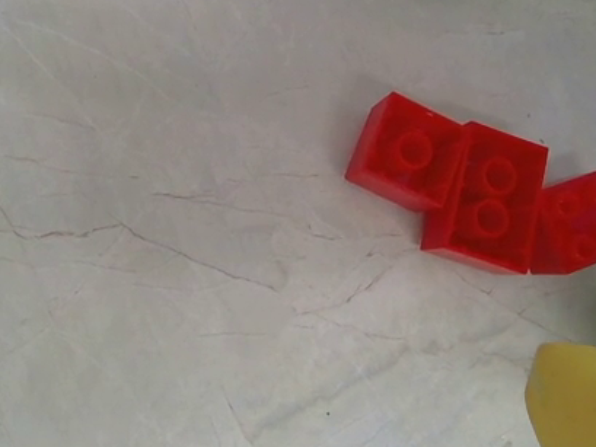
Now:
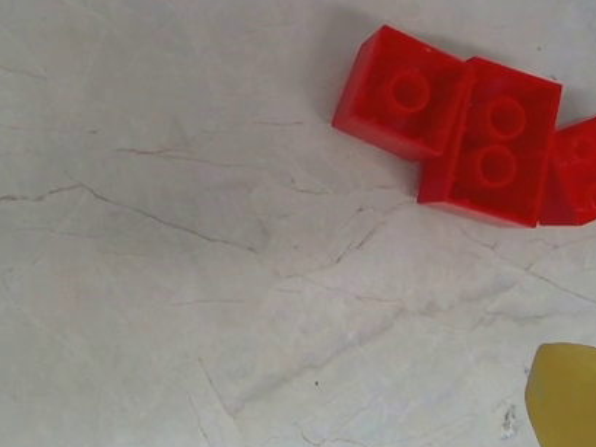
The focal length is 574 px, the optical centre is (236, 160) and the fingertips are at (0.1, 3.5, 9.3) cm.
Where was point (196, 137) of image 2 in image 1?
[224, 184]
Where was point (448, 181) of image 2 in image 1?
[448, 230]
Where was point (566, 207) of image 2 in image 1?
[554, 257]
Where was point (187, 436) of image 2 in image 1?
out of view
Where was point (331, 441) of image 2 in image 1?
out of view
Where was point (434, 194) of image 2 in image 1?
[436, 241]
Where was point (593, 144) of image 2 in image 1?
[577, 201]
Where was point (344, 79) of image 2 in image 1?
[356, 137]
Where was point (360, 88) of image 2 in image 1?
[370, 145]
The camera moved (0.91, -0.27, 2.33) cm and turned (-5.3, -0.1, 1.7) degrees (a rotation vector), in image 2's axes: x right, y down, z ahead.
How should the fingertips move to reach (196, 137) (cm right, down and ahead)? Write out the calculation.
In image 1: (224, 184)
Lens distortion: small
Without the rotation = (224, 184) rotated by (5.3, 0.1, -1.7) degrees = (225, 131)
Parallax in x = 225 − 196 = 29 px
Pixels from centre = 225 − 236 = -11 px
Depth = (focal length × move right − pixels from centre × move ahead) ÷ parallax = (574 × 0.91 − (-11) × 2.33) ÷ 29 = (522.34 − (-25.63)) ÷ 29 = 547.97 ÷ 29 = 18.9 cm
Right of the camera = (x − centre x) × depth ÷ focal length = (196 − 236) × 18.9 ÷ 574 = -1.3 cm
Down from the camera = (y − centre y) × depth ÷ focal length = (137 − 160) × 18.9 ÷ 574 = -0.8 cm
From the fingertips = (right, down, depth) − fingertips = (-1.3, -0.8, 18.9) − (0.1, 3.5, 9.3) = (-1.4, -4.3, 9.6) cm
Is that point where the fingertips would close? no
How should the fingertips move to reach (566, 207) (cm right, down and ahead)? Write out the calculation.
In image 1: (554, 257)
Lens distortion: small
Without the rotation = (554, 257) rotated by (5.3, 0.1, -1.7) degrees = (554, 194)
Parallax in y = 194 − 207 = -13 px
Pixels from centre = 194 − 160 = 34 px
Depth = (focal length × move down − pixels from centre × move ahead) ÷ parallax = (574 × (-0.27) − 34 × 2.33) ÷ (-13) = (-154.98 − 79.22) ÷ (-13) = -234.2 ÷ (-13) = 18.0 cm
Right of the camera ≈ 10.5 cm
Down from the camera ≈ 1.5 cm
From the fingertips = (right, down, depth) − fingertips = (10.5, 1.5, 18.0) − (0.1, 3.5, 9.3) = (10.4, -2.0, 8.7) cm
Is that point where the fingertips would close? no
